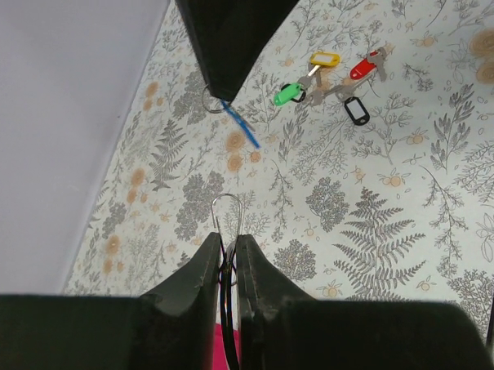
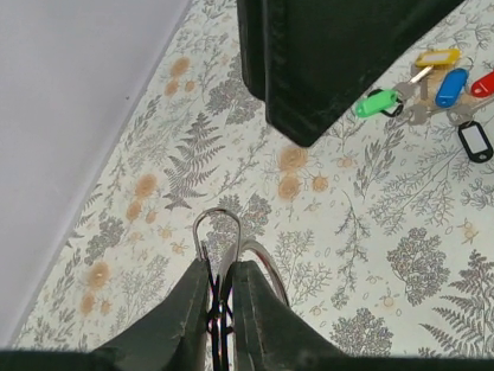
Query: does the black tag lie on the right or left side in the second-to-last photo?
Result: right
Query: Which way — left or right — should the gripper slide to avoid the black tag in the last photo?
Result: left
